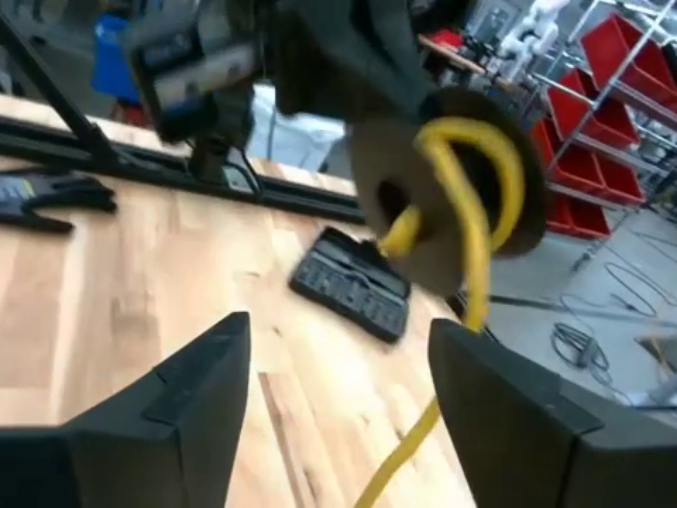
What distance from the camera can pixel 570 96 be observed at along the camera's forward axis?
2830mm

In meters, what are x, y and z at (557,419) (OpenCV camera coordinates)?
(0.030, 0.023, 0.065)

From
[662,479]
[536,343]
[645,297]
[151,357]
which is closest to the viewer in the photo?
[662,479]

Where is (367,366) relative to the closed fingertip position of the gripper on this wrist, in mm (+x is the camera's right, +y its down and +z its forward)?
(30, 107, 408)

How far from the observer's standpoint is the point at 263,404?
0.408 metres

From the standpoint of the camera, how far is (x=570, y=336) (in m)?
2.693

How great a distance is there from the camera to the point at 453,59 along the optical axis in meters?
3.614

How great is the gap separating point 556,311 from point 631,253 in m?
2.154

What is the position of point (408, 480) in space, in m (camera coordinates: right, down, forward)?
(0.062, 0.204, 0.416)

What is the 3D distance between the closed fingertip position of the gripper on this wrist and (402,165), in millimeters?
79

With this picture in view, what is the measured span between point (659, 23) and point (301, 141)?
2.261 meters

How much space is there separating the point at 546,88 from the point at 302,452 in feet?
10.409

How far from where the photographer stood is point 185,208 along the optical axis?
23.97 inches

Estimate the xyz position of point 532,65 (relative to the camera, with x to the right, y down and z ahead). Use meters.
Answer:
(1.286, -1.259, 3.161)

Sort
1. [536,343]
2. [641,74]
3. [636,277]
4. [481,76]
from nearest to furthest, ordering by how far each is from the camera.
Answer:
[536,343] → [641,74] → [481,76] → [636,277]

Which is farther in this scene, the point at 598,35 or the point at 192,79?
the point at 598,35

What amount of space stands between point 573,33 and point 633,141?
0.778m

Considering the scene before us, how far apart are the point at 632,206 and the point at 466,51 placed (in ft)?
5.489

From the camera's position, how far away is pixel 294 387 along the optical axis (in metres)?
0.442

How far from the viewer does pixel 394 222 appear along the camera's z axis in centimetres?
16.9

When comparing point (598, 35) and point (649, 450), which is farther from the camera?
point (598, 35)

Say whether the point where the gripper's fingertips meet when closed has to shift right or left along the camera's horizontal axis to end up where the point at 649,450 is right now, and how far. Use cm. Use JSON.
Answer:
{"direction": "right", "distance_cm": 3.2}

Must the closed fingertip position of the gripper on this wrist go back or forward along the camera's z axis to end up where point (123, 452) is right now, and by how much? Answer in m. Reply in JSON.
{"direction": "back", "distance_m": 0.068}

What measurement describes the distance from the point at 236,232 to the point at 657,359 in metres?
3.218

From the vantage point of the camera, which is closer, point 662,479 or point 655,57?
point 662,479

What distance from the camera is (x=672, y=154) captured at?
11.055 ft

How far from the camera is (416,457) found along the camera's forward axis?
0.442m
